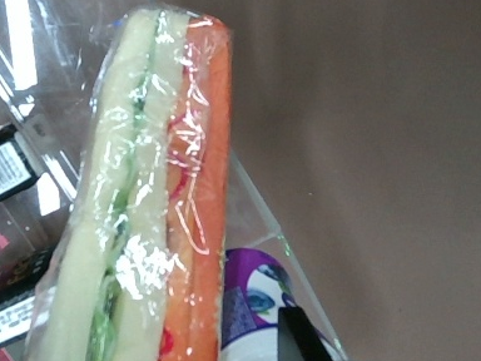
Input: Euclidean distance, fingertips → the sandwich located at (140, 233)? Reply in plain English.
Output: Straight-line range from the fingertips to the sandwich located at (140, 233): 1.2 in.
